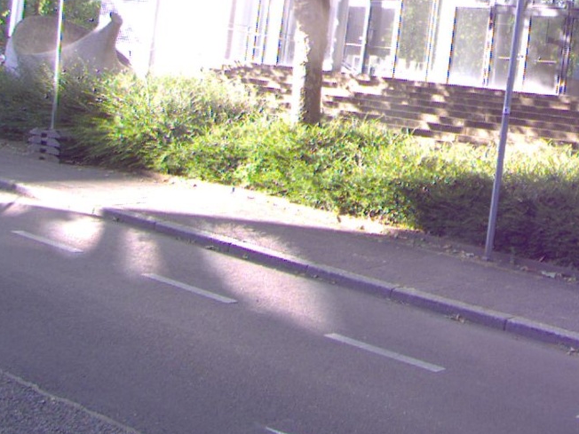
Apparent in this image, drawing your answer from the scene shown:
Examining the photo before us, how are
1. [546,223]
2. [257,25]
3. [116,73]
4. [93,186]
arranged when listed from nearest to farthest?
[546,223]
[93,186]
[116,73]
[257,25]

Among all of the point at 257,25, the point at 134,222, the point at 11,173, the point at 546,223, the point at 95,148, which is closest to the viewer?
the point at 546,223

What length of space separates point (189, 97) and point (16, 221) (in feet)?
15.6

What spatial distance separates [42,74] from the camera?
618 inches

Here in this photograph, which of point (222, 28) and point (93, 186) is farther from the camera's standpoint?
point (222, 28)

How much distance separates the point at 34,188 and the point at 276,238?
366cm

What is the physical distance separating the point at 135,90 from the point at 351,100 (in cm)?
738

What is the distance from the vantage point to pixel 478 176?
9960 mm

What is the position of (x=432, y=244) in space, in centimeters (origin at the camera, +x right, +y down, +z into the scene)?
(158, 31, 979)

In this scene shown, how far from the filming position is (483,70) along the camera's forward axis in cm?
2585

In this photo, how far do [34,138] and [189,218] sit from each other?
570cm

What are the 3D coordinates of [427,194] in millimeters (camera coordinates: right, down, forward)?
(1596, -234, 10141)

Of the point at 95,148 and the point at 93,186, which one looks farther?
the point at 95,148

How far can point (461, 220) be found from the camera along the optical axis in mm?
9648

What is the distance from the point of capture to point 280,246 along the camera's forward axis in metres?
9.19

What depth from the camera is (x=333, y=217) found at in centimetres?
1085

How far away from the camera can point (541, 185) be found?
9505mm

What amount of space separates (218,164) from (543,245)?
4.98 m

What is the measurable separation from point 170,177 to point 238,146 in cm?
126

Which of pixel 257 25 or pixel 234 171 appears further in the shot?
pixel 257 25

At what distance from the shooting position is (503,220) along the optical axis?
9.35 meters

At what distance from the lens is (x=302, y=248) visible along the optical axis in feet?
30.1

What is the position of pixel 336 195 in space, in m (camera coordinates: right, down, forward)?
(0.58, -0.25, 10.79)
